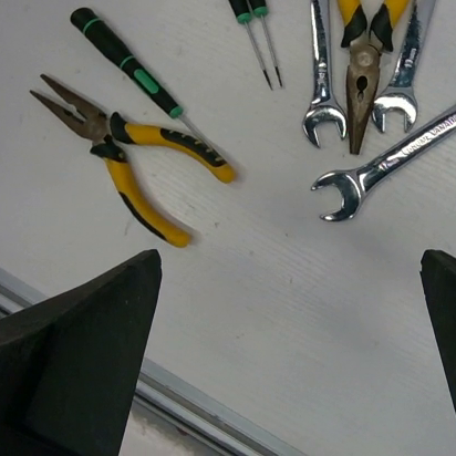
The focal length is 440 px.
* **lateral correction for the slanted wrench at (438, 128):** Right.
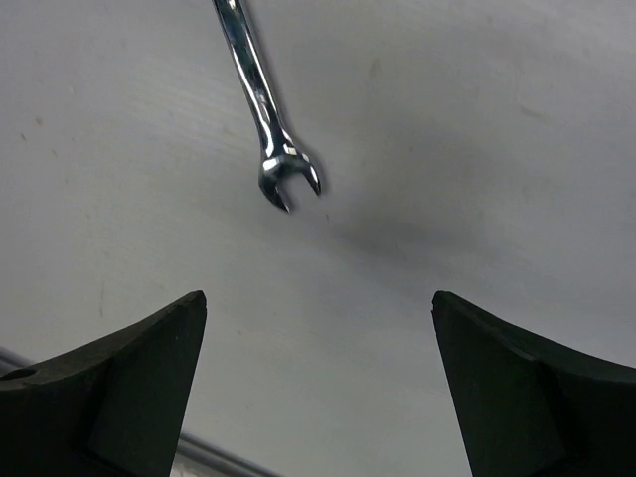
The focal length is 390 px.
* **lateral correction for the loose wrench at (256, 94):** Left.
